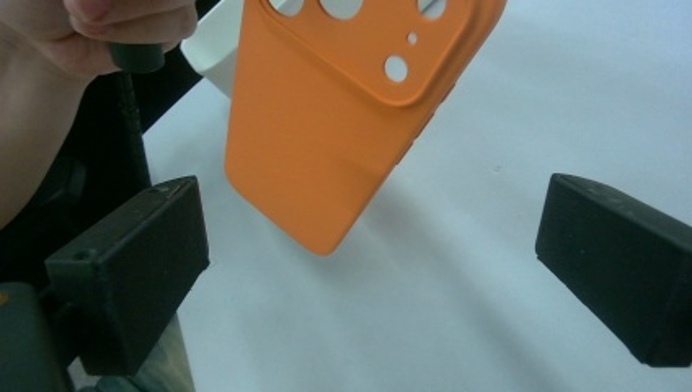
### Please report the distance between the lens and the spot at [219, 330]. Use mm.
257 mm from the camera.

### From where the camera is, is the spot at [382, 214] the more distant one compared to the spot at [640, 175]? (yes/no)
Yes

### For this image, determine the depth of the spot at [629, 183]. Use mm.
It's roughly 175 mm from the lens.

### Out of the spot at [292, 376] and the spot at [291, 167], which one is the farther away?
The spot at [292, 376], it's more distant.

### If you measured straight from the spot at [291, 167] to the spot at [292, 376] with a ruler, what would you get in mm?
Estimated: 132 mm.

### depth of the spot at [539, 165]
Use mm.
Somewhere near 203 mm.

